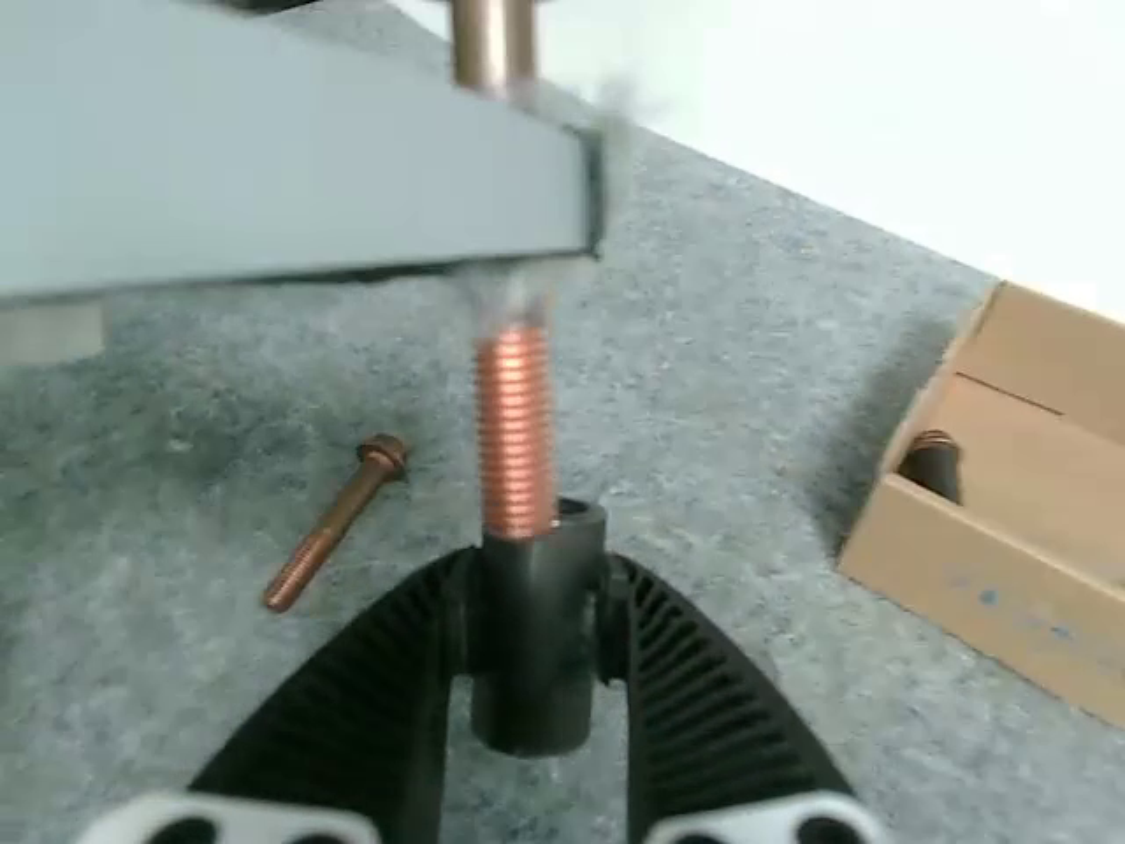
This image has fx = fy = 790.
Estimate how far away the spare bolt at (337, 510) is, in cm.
27.8
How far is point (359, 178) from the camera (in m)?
0.07
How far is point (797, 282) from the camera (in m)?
0.42
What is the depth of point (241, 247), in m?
0.07
